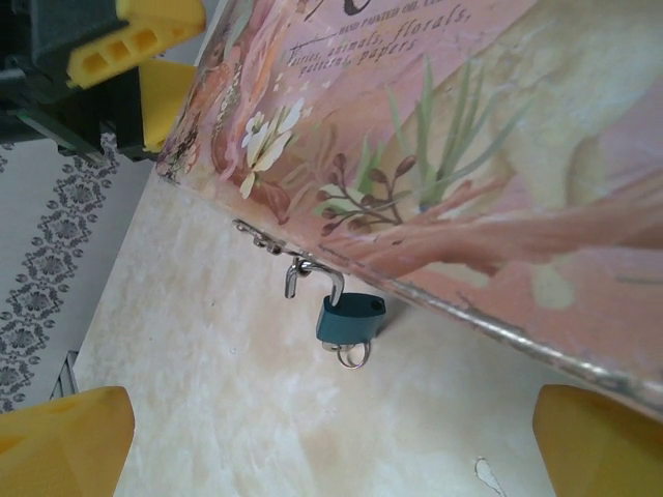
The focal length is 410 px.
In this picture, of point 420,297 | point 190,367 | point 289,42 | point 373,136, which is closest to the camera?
point 420,297

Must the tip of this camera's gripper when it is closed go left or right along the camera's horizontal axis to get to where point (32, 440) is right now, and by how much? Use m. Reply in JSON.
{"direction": "left", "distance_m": 0.050}

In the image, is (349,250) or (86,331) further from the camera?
(86,331)

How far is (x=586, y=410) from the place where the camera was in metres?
0.077

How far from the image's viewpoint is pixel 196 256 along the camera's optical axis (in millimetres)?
370

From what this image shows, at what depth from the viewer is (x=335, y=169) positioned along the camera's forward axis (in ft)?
0.298

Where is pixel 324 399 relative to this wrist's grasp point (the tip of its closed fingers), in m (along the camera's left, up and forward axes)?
(0.004, -0.033, 0.097)

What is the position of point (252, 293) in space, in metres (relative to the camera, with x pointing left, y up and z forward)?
(0.053, -0.027, 0.272)

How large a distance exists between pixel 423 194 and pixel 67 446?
3.02 inches

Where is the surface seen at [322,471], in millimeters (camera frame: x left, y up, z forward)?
(4, -96, 177)

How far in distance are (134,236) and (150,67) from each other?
387 mm

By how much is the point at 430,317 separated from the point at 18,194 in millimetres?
666

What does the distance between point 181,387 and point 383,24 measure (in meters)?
0.292

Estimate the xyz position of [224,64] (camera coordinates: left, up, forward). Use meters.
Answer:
(0.049, 0.086, 0.185)

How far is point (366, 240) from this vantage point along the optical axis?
75mm

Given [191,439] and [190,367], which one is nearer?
[191,439]

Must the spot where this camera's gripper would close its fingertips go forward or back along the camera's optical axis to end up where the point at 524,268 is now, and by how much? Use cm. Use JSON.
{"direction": "back", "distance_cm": 4.2}

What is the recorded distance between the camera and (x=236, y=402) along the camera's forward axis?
0.244 m

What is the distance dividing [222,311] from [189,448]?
9.4 centimetres

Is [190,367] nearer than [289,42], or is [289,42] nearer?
[289,42]

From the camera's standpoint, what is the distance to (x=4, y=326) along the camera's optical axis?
0.599 meters

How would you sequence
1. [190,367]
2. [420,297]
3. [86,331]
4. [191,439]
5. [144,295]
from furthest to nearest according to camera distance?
[86,331] → [144,295] → [190,367] → [191,439] → [420,297]

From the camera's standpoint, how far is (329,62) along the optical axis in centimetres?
10.8

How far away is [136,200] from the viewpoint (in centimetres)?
68.3

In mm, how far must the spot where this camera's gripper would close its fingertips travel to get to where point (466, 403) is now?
67

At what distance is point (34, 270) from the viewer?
2.009ft

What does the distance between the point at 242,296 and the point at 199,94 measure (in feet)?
0.443
